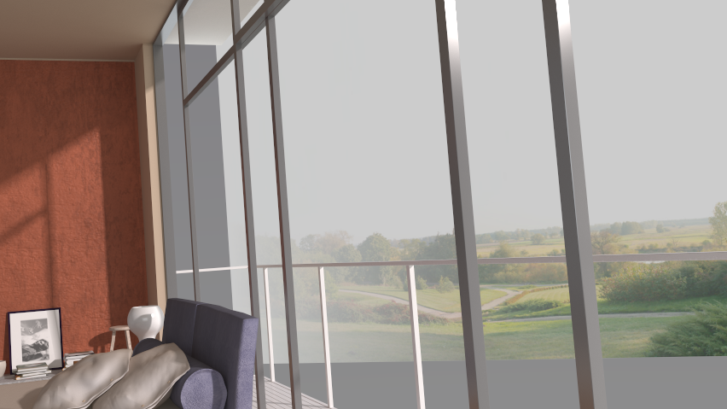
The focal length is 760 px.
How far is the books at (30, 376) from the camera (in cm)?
653.6
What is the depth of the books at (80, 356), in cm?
666.0
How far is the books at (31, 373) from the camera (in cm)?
655.0
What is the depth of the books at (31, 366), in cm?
654.4
